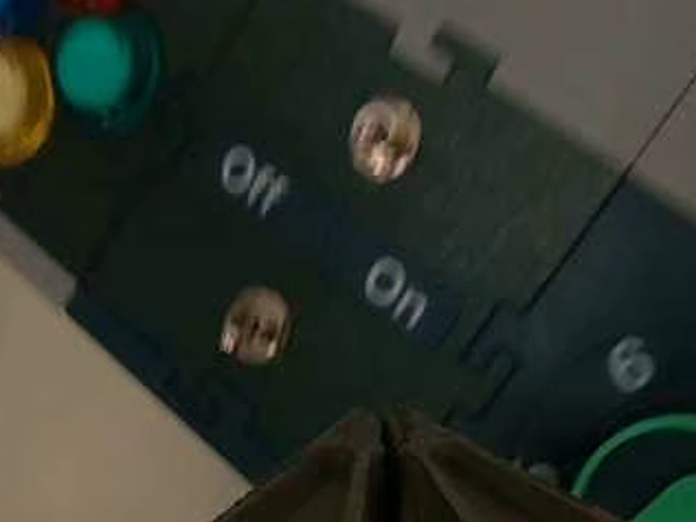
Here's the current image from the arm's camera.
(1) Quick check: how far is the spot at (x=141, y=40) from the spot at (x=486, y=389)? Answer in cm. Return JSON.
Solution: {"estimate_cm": 12.4}
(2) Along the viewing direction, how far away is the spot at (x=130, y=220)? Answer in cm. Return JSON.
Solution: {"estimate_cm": 24.0}
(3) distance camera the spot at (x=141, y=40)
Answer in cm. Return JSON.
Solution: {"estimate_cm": 24.0}
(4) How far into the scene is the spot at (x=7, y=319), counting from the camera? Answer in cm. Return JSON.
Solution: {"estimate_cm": 35.8}
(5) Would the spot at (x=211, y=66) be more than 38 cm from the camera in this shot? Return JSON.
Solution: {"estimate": false}
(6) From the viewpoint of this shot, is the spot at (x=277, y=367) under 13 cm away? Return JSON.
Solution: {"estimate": false}
